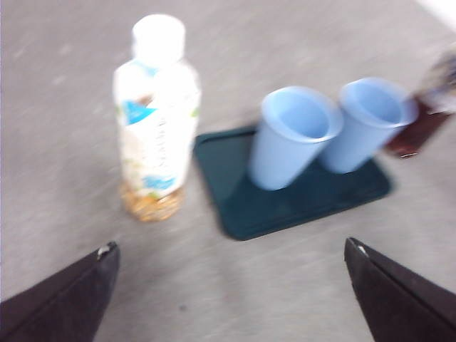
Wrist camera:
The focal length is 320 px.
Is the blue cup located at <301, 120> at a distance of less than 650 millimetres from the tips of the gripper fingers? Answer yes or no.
yes
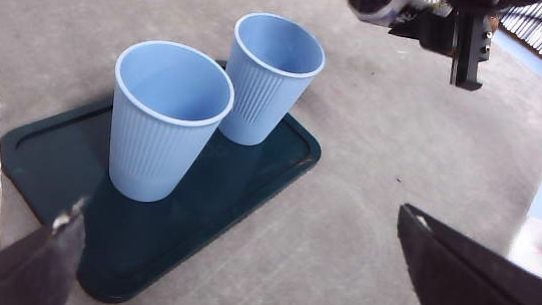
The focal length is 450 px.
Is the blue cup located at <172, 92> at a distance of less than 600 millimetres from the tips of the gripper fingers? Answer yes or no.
yes
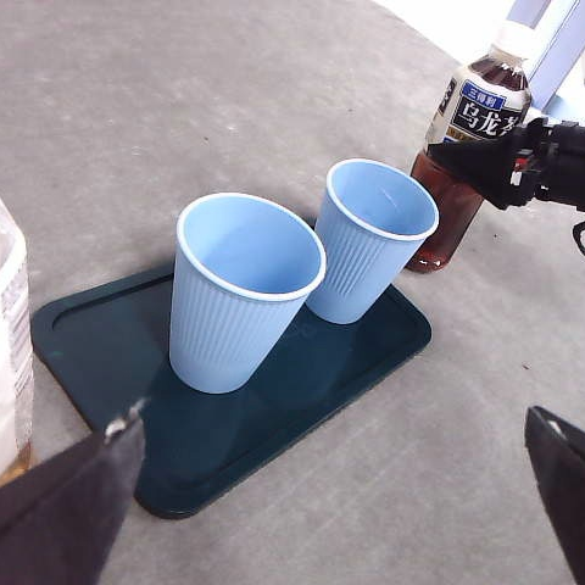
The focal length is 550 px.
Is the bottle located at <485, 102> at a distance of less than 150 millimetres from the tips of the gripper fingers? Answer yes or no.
no
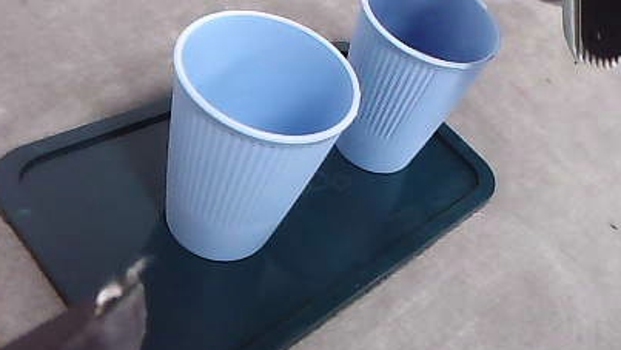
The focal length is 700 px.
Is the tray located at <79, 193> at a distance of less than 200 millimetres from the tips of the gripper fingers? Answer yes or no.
no
